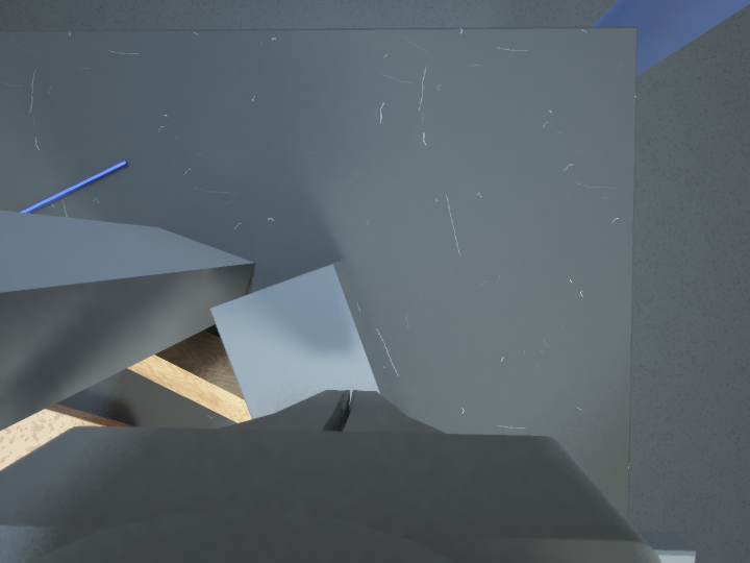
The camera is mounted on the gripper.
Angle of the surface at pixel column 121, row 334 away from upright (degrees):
0
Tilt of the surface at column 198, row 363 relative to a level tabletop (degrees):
90
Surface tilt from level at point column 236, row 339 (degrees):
0
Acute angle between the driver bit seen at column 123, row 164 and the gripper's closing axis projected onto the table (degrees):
27
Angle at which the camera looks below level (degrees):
86
